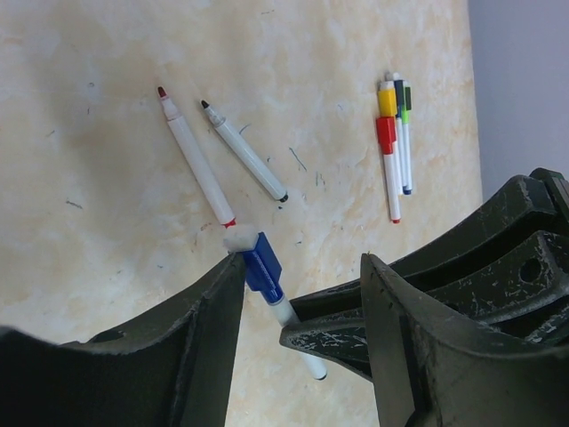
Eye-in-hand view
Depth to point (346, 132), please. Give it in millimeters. The camera is 322 mm from point (346, 132).
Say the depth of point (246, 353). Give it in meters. About 0.26 m from the camera.
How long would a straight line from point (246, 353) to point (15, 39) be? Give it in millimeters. roughly 213 mm
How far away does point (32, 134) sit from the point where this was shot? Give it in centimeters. 17 cm.
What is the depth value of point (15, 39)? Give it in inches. It's roughly 6 in from the lens.
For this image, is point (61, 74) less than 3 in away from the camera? No.
